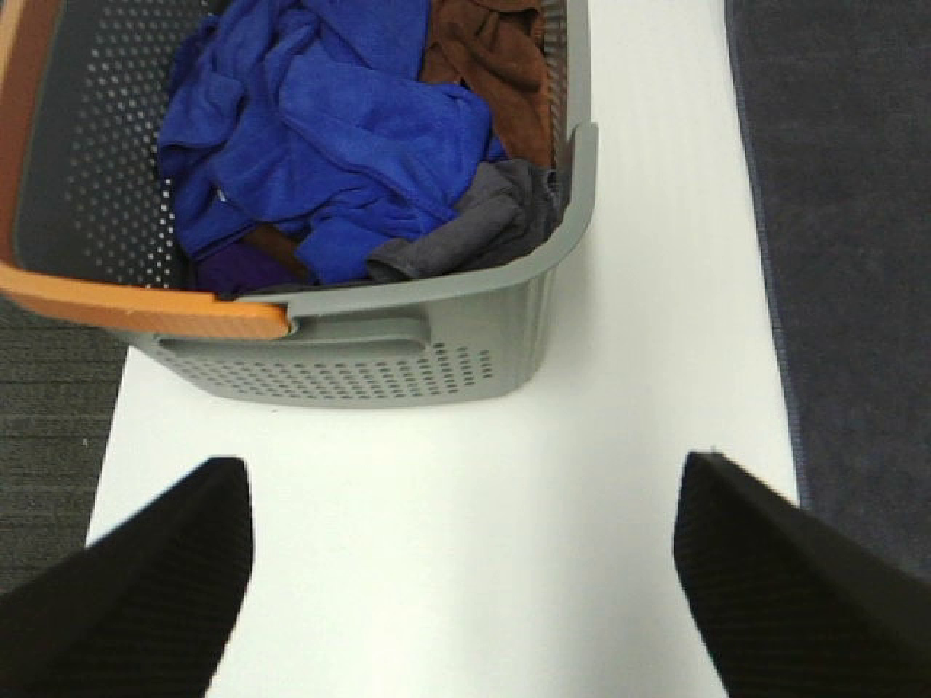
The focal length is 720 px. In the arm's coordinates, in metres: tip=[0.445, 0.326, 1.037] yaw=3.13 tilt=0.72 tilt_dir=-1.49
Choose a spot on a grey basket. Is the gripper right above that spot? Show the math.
Grey basket: pixel (378, 342)
Going straight down, the gripper lands at: (489, 560)
Offset right in the picture ~ -0.047 m
Offset up in the picture ~ 0.088 m
Picture right, in the arm's axes = (cos(yaw), sin(yaw)) = (cos(3.13), sin(3.13)) = (-1.000, 0.012)
Picture up, in the arm's axes = (-sin(yaw), cos(yaw)) = (-0.012, -1.000)
Move = offset right * picture right + offset up * picture up = -0.047 * (-1.000, 0.012) + 0.088 * (-0.012, -1.000) = (0.046, -0.089) m
Target = tip + move = (0.445, 0.326) + (0.046, -0.089) = (0.491, 0.237) m
Length of the move = sqrt(0.046**2 + (-0.089)**2) = 0.100 m
Lined up (within 0.02 m)? 0.100 >= 0.02, so no
